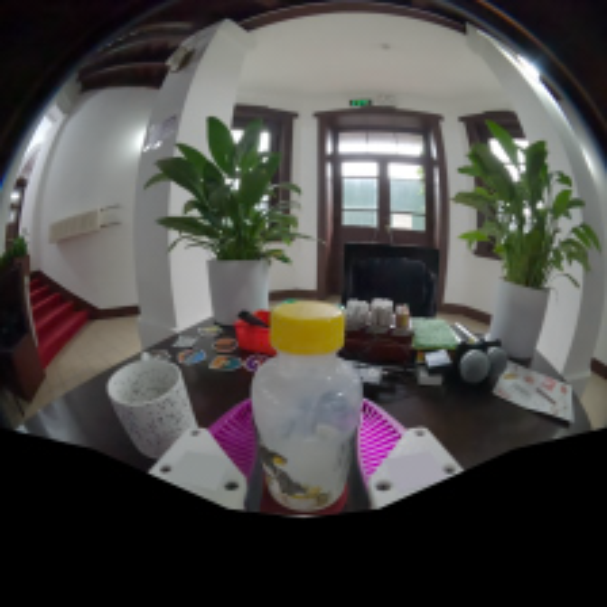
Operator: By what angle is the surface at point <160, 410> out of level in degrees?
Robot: 90 degrees.
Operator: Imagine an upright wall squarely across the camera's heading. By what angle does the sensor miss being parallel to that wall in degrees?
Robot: 16 degrees.
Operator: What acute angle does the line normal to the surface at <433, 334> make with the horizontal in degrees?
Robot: 86 degrees.
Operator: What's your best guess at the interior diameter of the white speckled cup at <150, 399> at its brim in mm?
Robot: 86 mm.
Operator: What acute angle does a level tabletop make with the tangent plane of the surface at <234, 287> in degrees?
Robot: 86 degrees.
